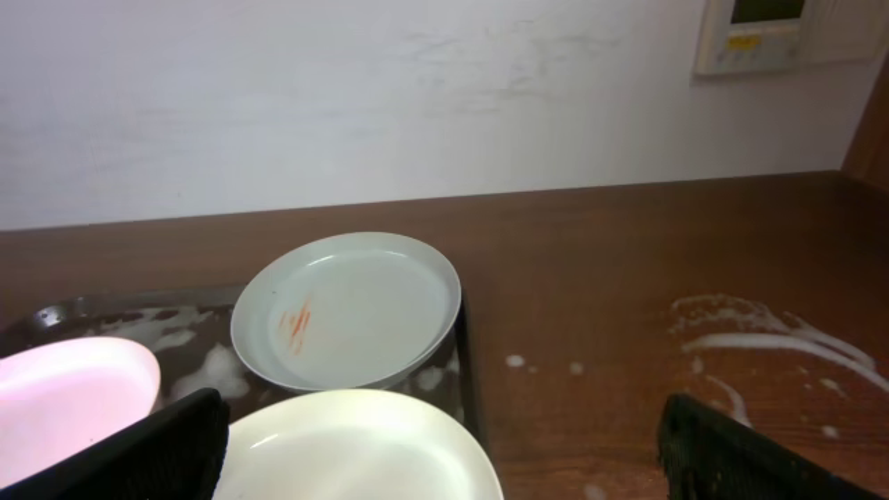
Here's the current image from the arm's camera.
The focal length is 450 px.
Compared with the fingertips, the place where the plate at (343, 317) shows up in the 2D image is higher.
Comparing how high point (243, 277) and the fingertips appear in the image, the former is higher.
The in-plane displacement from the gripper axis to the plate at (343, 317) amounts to 8 cm to the left and 14 cm down.
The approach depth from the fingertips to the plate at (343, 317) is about 25 cm.
